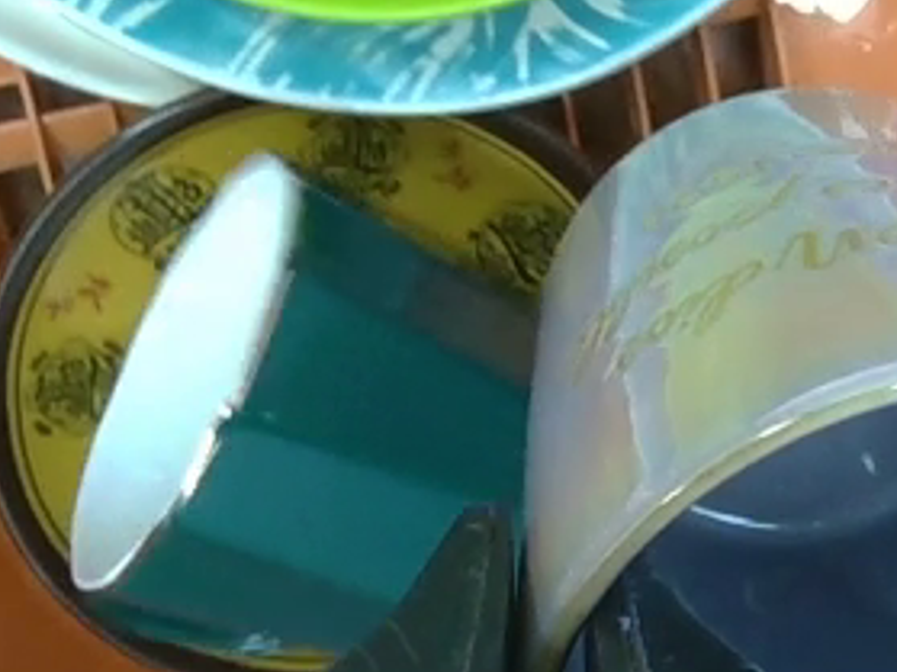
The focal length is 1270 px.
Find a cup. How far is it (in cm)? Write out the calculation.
Position in the image: (316, 406)
Edge pixels: (191, 644), (421, 249)
Apparent size = sqrt((421 - 191)^2 + (644 - 249)^2) = 457 px
Actual size: about 7.8 cm
Distance = focal length * actual size / apparent size = 1270 * 7.8 / 457 = 21.7 cm
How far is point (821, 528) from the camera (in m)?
0.20
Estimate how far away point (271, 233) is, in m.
0.21
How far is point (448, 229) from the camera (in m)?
0.27
